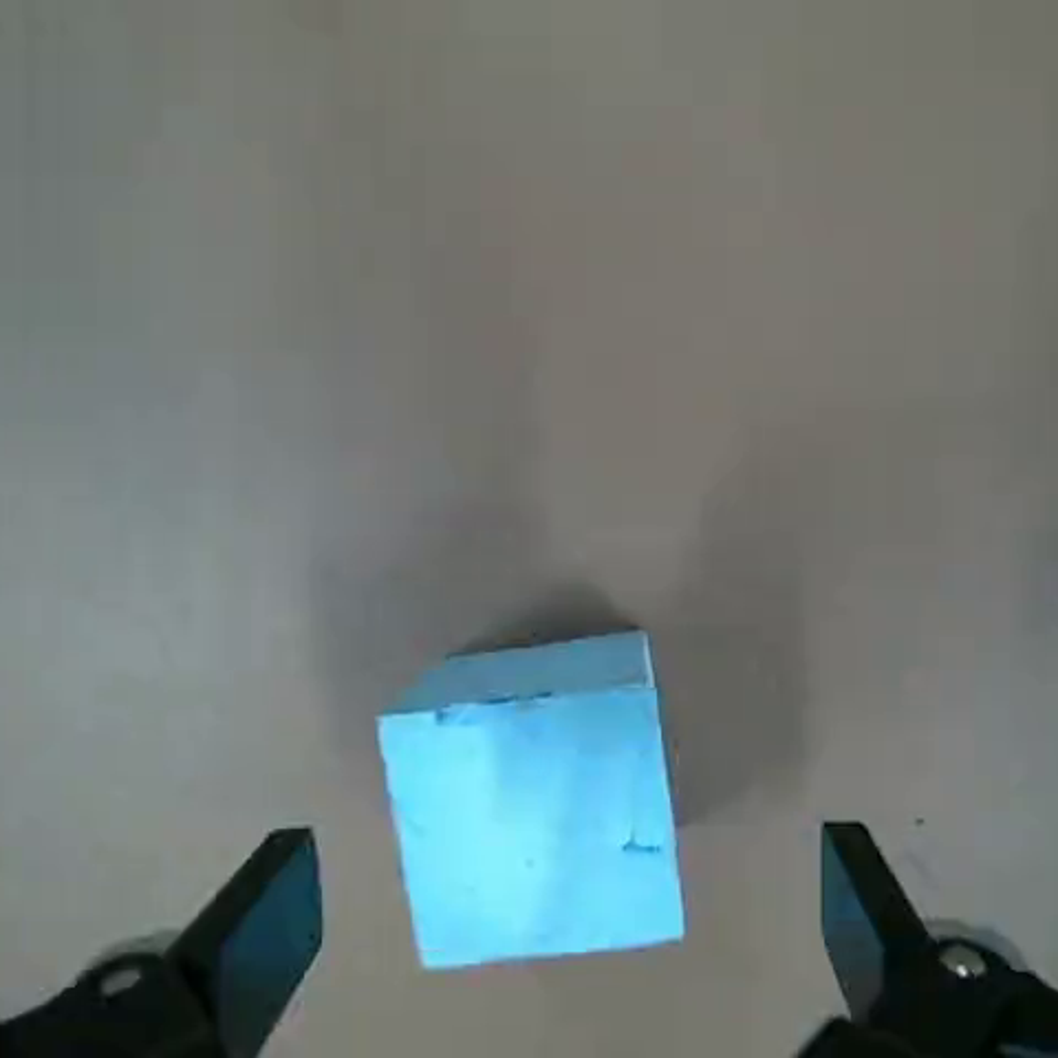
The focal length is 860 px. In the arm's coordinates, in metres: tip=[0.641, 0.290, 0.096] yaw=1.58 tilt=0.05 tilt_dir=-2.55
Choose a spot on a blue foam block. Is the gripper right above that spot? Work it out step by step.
Blue foam block: at (534, 799)
Going straight down, the gripper lands at: (590, 768)
Error right in the picture: about -0.012 m
Error up in the picture: about -0.007 m
Picture right, in the arm's axes = (cos(yaw), sin(yaw)) = (cos(1.58), sin(1.58)) = (-0.009, 1.000)
Picture up, in the arm's axes = (-sin(yaw), cos(yaw)) = (-1.000, -0.009)
Move = error right * picture right + error up * picture up = -0.012 * (-0.009, 1.000) + (-0.007) * (-1.000, -0.009) = (0.007, -0.012) m
Goal = tip + move = (0.641, 0.290) + (0.007, -0.012) = (0.648, 0.278) m
Length of the move = sqrt(0.007^2 + (-0.012)^2) = 0.014 m
Lined up (within 0.02 m)? 0.014 < 0.02, so yes
